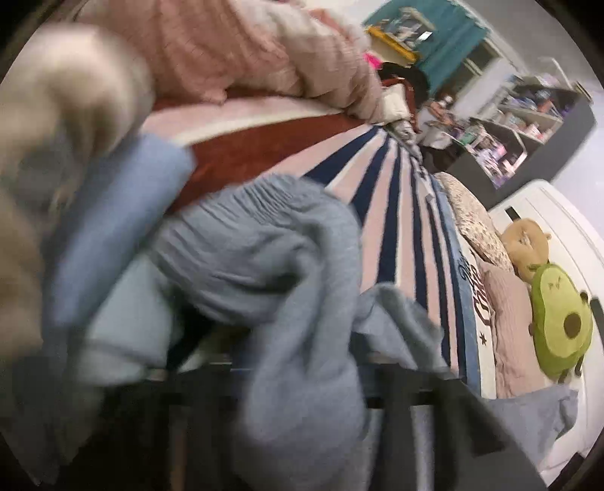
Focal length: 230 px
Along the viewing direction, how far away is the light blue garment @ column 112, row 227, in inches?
2.6

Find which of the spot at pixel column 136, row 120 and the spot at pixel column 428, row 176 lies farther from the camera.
spot at pixel column 428, row 176

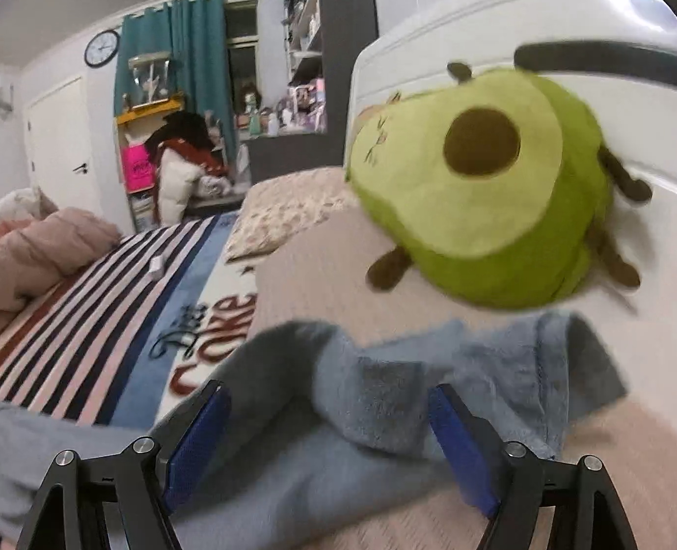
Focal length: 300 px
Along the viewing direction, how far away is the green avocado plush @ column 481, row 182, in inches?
9.8

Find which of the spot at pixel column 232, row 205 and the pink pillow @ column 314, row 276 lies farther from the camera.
spot at pixel column 232, row 205

